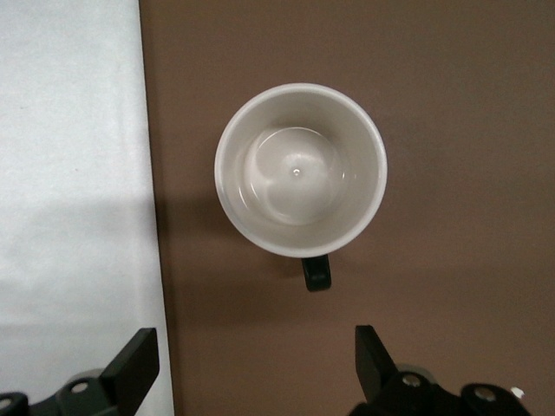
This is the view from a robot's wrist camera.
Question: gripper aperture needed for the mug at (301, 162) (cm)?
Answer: 11 cm

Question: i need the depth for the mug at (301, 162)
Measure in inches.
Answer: 11 in

